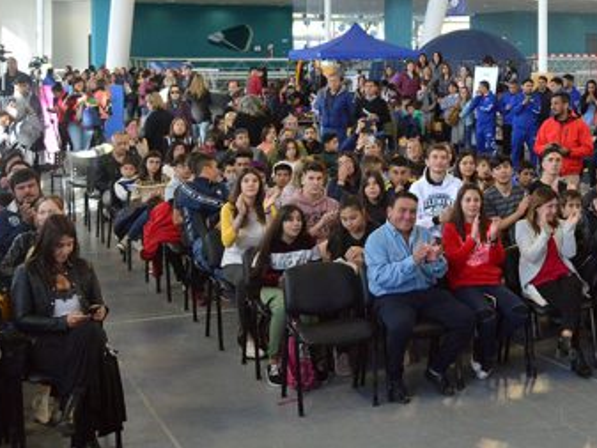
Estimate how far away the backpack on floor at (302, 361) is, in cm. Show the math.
Edge pixels: (292, 335), (296, 390)
Real size ≈ 34.6 cm
Size in pixels = √((296 − 292)² + (390 − 335)²) = 55 px
Focal length ≈ 990 px
Distance = focal length × real size / size in pixels = 990 × 34.6 / 55 = 622.8 cm
